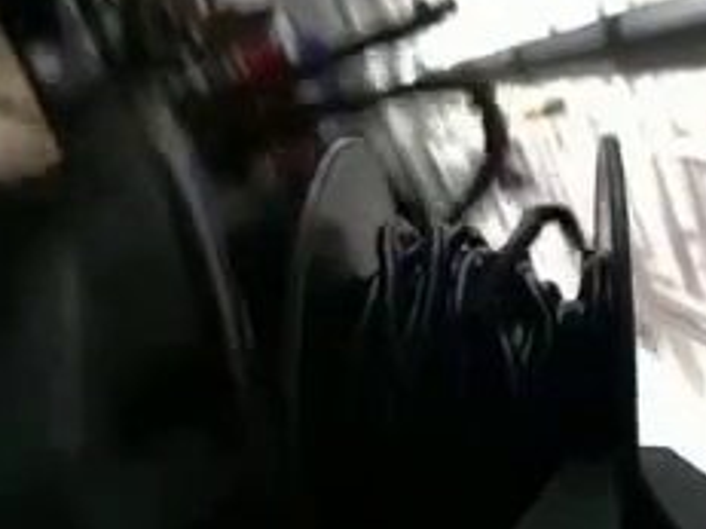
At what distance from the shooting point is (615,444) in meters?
0.100

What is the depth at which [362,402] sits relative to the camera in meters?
0.117

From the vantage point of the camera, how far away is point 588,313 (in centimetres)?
11.0

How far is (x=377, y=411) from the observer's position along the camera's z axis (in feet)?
0.381

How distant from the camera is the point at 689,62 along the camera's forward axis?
8.214ft

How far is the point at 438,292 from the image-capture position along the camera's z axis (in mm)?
119

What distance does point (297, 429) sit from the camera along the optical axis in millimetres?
116

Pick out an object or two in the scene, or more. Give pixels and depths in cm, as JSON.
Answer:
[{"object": "spool", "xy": [450, 389], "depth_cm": 11.6}]

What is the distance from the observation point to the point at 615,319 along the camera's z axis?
0.344 feet
